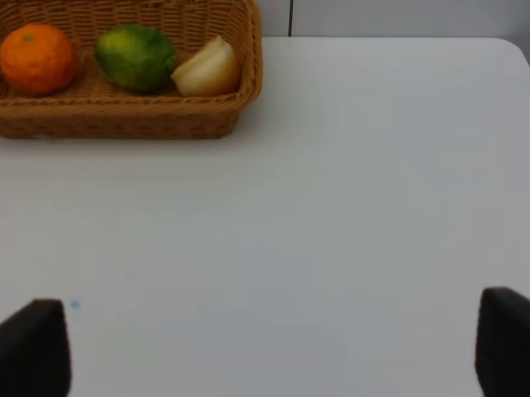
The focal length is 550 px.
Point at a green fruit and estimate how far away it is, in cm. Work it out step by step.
Pixel: (135, 56)
Edges: (99, 38), (170, 73)
Size in pixels = sqrt((170 - 99)^2 + (73 - 38)^2) = 79 px
Actual size: about 7.5 cm
Depth = focal length * actual size / size in pixels = 550 * 7.5 / 79 = 52.2 cm
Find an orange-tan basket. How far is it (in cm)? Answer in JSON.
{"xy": [92, 109], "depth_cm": 48.2}
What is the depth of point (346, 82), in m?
0.62
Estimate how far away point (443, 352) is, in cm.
39.0
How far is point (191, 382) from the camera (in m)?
0.38
